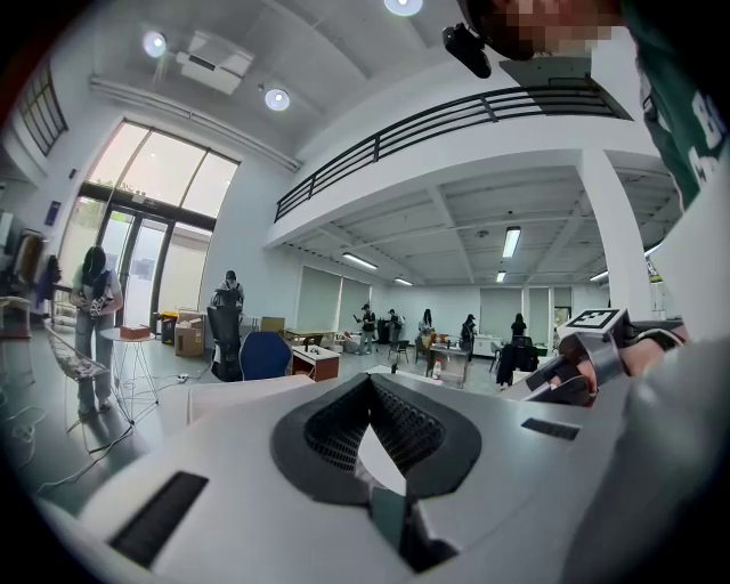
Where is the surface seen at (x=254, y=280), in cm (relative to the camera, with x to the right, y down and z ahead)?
(-254.1, -24.5, 347.8)

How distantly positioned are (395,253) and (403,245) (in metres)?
0.551

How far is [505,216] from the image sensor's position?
194.7 cm

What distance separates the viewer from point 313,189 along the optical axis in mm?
2849

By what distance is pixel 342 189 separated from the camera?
79.33 inches

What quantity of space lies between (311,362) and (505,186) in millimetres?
3073

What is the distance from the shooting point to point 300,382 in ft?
2.718

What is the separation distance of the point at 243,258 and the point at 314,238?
1.644 metres

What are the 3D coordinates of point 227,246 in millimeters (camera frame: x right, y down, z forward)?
(-2955, -930, 2988)

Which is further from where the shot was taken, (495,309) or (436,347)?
(495,309)

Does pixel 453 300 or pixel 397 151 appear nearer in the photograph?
pixel 397 151

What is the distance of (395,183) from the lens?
1520 millimetres

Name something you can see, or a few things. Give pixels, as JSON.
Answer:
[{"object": "railed mezzanine", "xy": [456, 119]}]

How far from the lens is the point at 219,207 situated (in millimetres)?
2877

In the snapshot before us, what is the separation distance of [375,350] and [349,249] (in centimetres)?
359.3

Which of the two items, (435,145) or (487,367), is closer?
(435,145)

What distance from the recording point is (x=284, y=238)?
307.8 cm

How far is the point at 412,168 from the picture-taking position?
1419 mm
